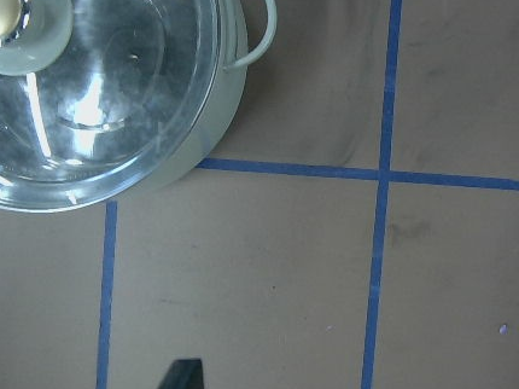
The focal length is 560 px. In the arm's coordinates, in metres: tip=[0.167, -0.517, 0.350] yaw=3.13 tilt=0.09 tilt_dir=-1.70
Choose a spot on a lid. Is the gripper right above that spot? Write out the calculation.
Lid: pixel (31, 15)
Going straight down, the gripper lands at: (339, 223)
Offset right in the image ≈ -0.176 m
Offset up in the image ≈ 0.142 m
Image right, in the arm's axes = (cos(yaw), sin(yaw)) = (cos(3.13), sin(3.13)) = (-1.000, 0.012)
Image up, in the arm's axes = (-sin(yaw), cos(yaw)) = (-0.012, -1.000)
Move = offset right * image right + offset up * image up = -0.176 * (-1.000, 0.012) + 0.142 * (-0.012, -1.000) = (0.174, -0.144) m
Target = tip + move = (0.167, -0.517) + (0.174, -0.144) = (0.341, -0.661) m
Length of the move = sqrt(0.174^2 + (-0.144)^2) = 0.226 m
Lined up (within 0.02 m)? 0.226 >= 0.02, so no
